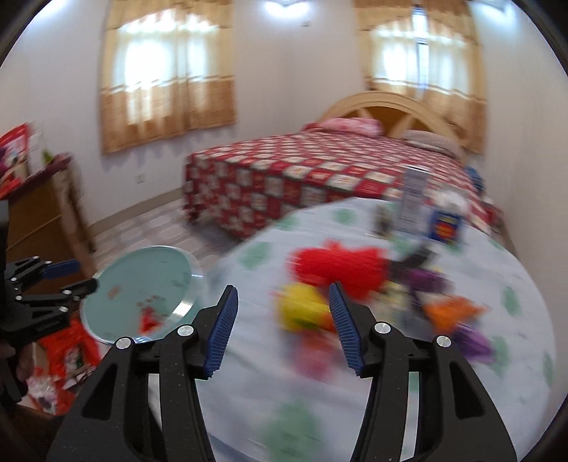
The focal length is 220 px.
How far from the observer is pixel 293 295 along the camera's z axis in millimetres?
208

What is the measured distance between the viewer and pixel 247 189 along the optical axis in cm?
102.6

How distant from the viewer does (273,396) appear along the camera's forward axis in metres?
0.150

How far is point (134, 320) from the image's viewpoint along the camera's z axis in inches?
14.59

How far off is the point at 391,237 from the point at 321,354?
28.0 cm

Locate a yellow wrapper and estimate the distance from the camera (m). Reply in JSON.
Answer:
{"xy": [302, 309], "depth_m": 0.197}

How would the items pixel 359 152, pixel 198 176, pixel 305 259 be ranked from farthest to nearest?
1. pixel 198 176
2. pixel 359 152
3. pixel 305 259

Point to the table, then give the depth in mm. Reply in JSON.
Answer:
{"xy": [249, 320], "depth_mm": 229}

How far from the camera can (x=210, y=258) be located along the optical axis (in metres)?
1.326

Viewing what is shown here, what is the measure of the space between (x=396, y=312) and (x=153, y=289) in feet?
1.477

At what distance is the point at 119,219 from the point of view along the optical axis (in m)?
1.769

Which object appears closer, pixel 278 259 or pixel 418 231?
pixel 278 259

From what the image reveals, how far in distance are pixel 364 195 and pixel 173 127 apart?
2.027m

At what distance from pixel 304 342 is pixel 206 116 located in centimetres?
247.5

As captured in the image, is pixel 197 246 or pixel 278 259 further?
pixel 197 246

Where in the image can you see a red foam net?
[337,267]

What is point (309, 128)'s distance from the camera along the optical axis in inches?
91.40

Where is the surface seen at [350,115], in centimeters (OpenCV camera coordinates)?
(86.6, -147.0, 235.5)

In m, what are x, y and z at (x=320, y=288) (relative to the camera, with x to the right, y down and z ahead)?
(0.044, 0.062, 0.242)

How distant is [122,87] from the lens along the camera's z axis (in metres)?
1.245
